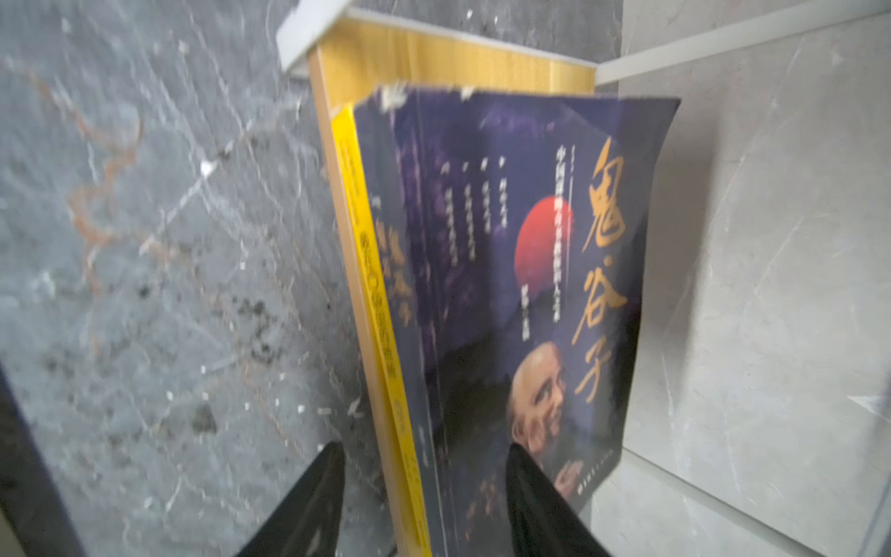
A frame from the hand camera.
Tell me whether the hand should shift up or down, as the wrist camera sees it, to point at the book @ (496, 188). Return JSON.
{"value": "up"}

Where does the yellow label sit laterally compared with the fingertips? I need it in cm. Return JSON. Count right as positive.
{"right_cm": -2.8}

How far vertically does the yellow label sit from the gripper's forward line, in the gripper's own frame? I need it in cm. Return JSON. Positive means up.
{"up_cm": 8.5}

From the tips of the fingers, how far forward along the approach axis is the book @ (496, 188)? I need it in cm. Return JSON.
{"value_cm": 4.0}

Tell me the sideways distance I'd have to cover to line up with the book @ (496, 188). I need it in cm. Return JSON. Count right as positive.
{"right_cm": 2.1}

